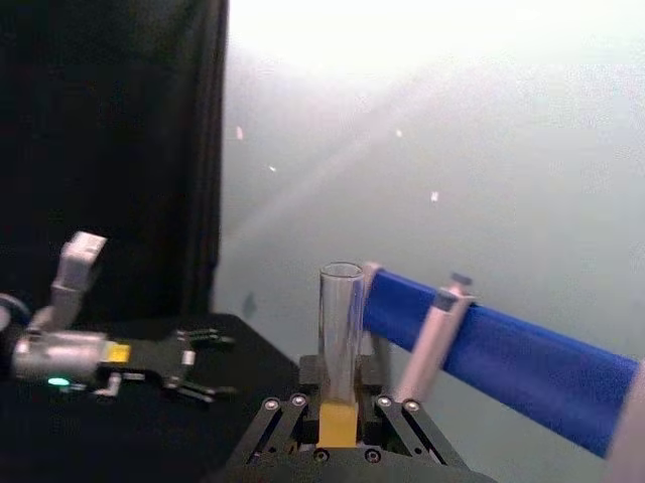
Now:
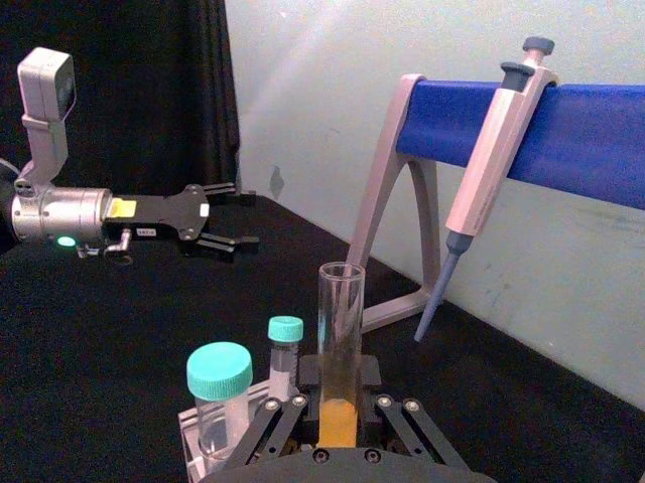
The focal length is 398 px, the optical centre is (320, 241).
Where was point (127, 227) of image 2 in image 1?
[117, 371]
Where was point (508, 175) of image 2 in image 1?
[443, 368]
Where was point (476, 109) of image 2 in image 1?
[418, 307]
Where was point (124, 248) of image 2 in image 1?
[112, 393]
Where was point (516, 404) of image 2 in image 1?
out of view
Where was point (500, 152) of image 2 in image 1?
[435, 353]
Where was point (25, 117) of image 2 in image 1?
[58, 285]
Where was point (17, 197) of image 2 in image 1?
[24, 341]
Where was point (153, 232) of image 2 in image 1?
[139, 377]
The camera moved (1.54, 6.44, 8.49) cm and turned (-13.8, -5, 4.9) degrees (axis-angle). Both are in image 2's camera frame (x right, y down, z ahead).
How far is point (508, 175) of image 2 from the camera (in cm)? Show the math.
Match in image 1: (443, 368)
Lens distortion: small
With the camera's turn undone = (443, 368) rotated by (13.8, 5, -4.9) degrees = (482, 258)
Shift in y = 258 - 175 = 83 px
Pixels from centre = 258 - 241 = 17 px
Depth = (focal length × move down - pixels from centre × move ahead) / shift = (398 × 6.44 - 17 × 8.49) / 83 = (2563.12 - 144.33) / 83 = 2418.79 / 83 = 29.1 cm
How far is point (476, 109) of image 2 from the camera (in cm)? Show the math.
Match in image 1: (418, 307)
Lens distortion: small
With the camera's turn undone = (418, 307) rotated by (13.8, 5, -4.9) degrees = (456, 201)
Shift in y = 201 - 109 = 92 px
Pixels from centre = 201 - 241 = -40 px
Depth = (focal length × move down - pixels from centre × move ahead) / shift = (398 × 6.44 - (-40) × 8.49) / 92 = (2563.12 - (-339.6)) / 92 = 2902.72 / 92 = 31.6 cm
